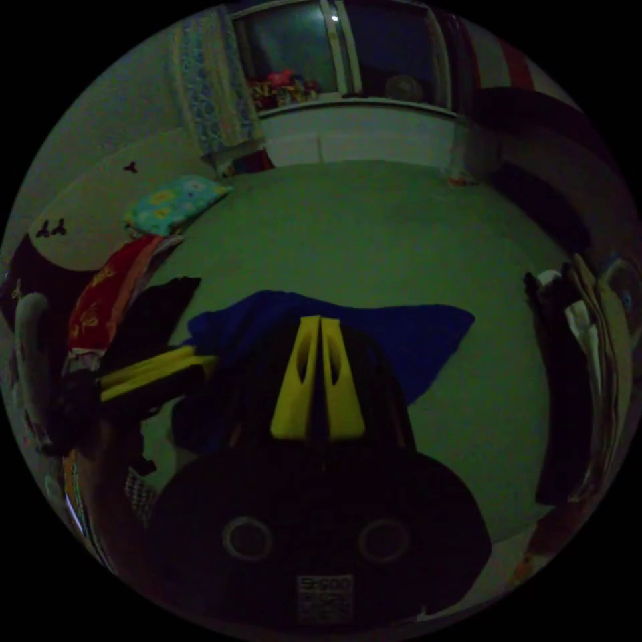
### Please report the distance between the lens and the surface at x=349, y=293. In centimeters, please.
30.5 centimeters.

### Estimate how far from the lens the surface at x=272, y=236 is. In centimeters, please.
44.3 centimeters.

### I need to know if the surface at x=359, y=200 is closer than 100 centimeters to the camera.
Yes.

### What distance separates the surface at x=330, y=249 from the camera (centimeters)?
37.7 centimeters.

